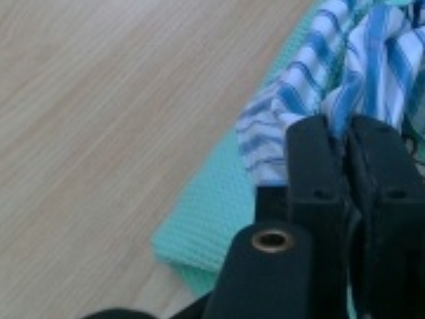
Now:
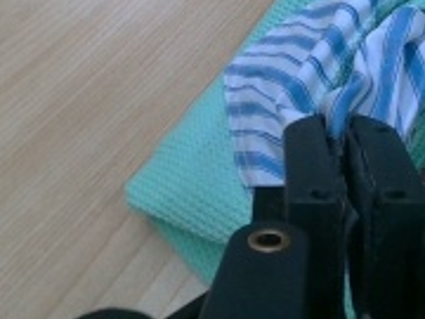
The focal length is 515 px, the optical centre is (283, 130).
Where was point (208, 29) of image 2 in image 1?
[229, 67]
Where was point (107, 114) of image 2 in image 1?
[131, 160]
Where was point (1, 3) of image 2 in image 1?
[21, 44]
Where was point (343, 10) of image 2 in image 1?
moved
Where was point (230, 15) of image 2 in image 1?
[250, 51]
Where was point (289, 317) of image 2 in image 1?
on the gripper
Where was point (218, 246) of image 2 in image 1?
hidden
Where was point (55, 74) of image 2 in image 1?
[78, 118]
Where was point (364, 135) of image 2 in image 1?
on the gripper
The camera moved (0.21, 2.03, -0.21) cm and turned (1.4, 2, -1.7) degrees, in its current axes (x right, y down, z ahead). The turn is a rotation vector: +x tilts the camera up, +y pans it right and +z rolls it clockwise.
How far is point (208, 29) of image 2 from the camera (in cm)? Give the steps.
Same point in image 1: (229, 67)
Lens distortion: small
With the camera's turn undone = (229, 67) rotated by (-1.4, -2, 1.7) degrees = (213, 78)
Disparity in y = 78 - 29 = 49 px
Pixels from centre = 78 - 130 = -52 px
Depth = (focal length * move down - pixels from centre * move ahead) / disparity = (515 * 2.03 - (-52) * (-0.21)) / 49 = (1045.45 - 10.92) / 49 = 1034.53 / 49 = 21.1 cm
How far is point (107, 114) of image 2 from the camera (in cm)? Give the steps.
Same point in image 1: (131, 160)
Lens distortion: small
With the camera's turn undone = (131, 160) rotated by (-1.4, -2, 1.7) degrees = (110, 168)
Disparity in y = 168 - 114 = 54 px
Pixels from centre = 168 - 130 = 38 px
Depth = (focal length * move down - pixels from centre * move ahead) / disparity = (515 * 2.03 - 38 * (-0.21)) / 54 = (1045.45 - (-7.98)) / 54 = 1053.43 / 54 = 19.5 cm
